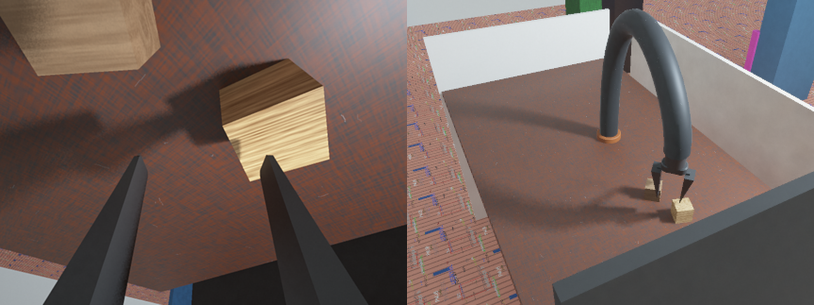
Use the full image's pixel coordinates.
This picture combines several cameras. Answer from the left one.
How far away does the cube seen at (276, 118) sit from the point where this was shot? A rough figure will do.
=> Approximately 4 in.
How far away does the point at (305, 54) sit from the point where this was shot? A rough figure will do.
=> Approximately 5 in.
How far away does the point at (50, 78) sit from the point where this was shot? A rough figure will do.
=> Approximately 5 in.
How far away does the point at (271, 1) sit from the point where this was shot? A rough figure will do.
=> Approximately 4 in.
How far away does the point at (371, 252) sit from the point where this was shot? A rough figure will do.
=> Approximately 13 in.
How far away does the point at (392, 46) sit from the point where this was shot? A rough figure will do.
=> Approximately 4 in.
